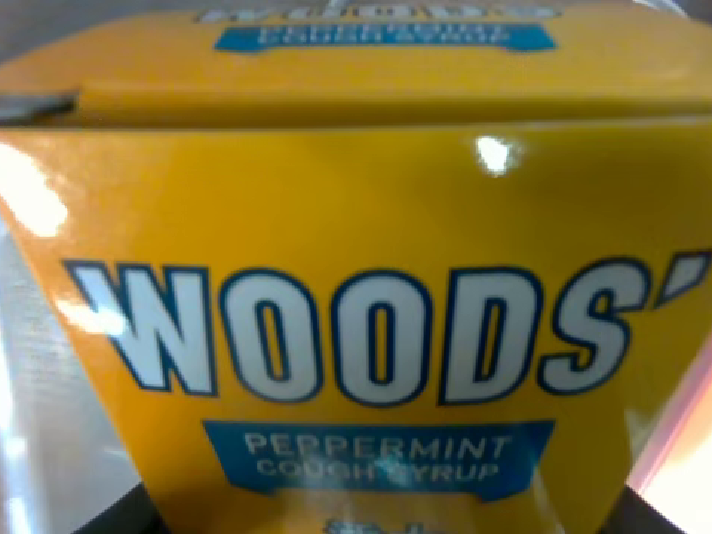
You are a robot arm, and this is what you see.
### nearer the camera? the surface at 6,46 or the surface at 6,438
Should be the surface at 6,46.

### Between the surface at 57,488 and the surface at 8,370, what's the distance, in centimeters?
It's about 6.9 cm.

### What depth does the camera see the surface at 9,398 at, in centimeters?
Roughly 22.5 cm from the viewpoint.

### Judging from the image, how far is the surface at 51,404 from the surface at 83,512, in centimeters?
Looks like 6.6 cm.

